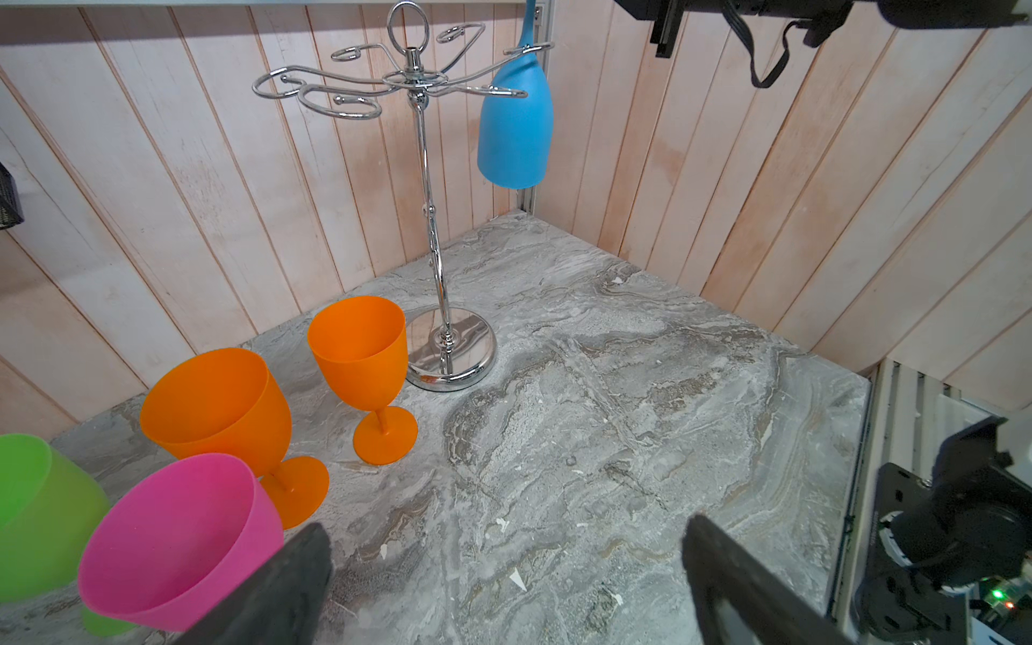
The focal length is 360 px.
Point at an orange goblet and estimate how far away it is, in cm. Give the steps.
Location: (216, 406)
Edge pixels: (167, 373), (328, 479)
Size in pixels = √((328 - 167)² + (479 - 373)²) = 193 px
Physical size ≈ 18.2 cm
Distance = focal length × physical size / size in pixels = 360 × 18.2 / 193 = 33.9 cm
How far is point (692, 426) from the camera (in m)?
0.468
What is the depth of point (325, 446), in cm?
42.5
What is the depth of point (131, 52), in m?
0.361
